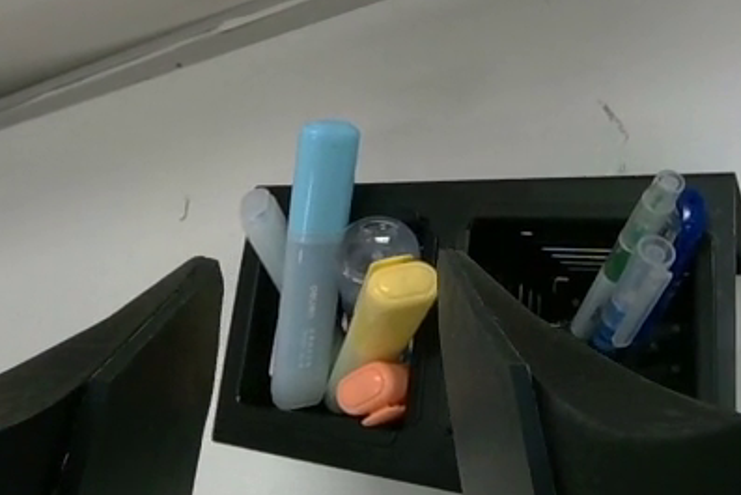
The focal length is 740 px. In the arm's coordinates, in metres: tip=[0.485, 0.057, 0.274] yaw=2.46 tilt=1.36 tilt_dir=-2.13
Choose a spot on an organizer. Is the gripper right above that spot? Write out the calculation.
Organizer: at (575, 191)
Where the gripper would land: (613, 414)
Offset right in the image: about 0.027 m, after correcting for the viewing angle (in raw pixels, the point is left of the landing spot)
Offset up in the image: about 0.054 m
Image right, in the arm's axes = (cos(yaw), sin(yaw)) = (cos(2.46), sin(2.46)) = (-0.777, 0.630)
Image up, in the arm's axes = (-sin(yaw), cos(yaw)) = (-0.630, -0.777)
Move = offset right * image right + offset up * image up = 0.027 * (-0.777, 0.630) + 0.054 * (-0.630, -0.777) = (-0.055, -0.025) m
Target = tip + move = (0.485, 0.057) + (-0.055, -0.025) = (0.430, 0.032) m
Length of the move = sqrt((-0.055)^2 + (-0.025)^2) = 0.060 m
Lined up (within 0.02 m)? 0.060 >= 0.02, so no
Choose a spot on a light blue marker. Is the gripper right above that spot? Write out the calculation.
Light blue marker: at (316, 254)
Where the gripper would land: (613, 414)
Offset right in the image: about -0.068 m
Offset up in the image: about 0.047 m
Image right, in the arm's axes = (cos(yaw), sin(yaw)) = (cos(2.46), sin(2.46)) = (-0.777, 0.630)
Image up, in the arm's axes = (-sin(yaw), cos(yaw)) = (-0.630, -0.777)
Move = offset right * image right + offset up * image up = -0.068 * (-0.777, 0.630) + 0.047 * (-0.630, -0.777) = (0.023, -0.079) m
Target = tip + move = (0.485, 0.057) + (0.023, -0.079) = (0.508, -0.022) m
Length of the move = sqrt(0.023^2 + (-0.079)^2) = 0.082 m
Lined up (within 0.02 m)? 0.082 >= 0.02, so no
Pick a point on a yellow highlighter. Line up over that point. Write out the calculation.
Yellow highlighter: at (381, 312)
Where the gripper would land: (613, 414)
Offset right in the image: about -0.029 m
Offset up in the image: about 0.013 m
Image right, in the arm's axes = (cos(yaw), sin(yaw)) = (cos(2.46), sin(2.46)) = (-0.777, 0.630)
Image up, in the arm's axes = (-sin(yaw), cos(yaw)) = (-0.630, -0.777)
Move = offset right * image right + offset up * image up = -0.029 * (-0.777, 0.630) + 0.013 * (-0.630, -0.777) = (0.014, -0.028) m
Target = tip + move = (0.485, 0.057) + (0.014, -0.028) = (0.499, 0.029) m
Length of the move = sqrt(0.014^2 + (-0.028)^2) = 0.031 m
Lined up to begin with (within 0.02 m)? 0.031 >= 0.02, so no
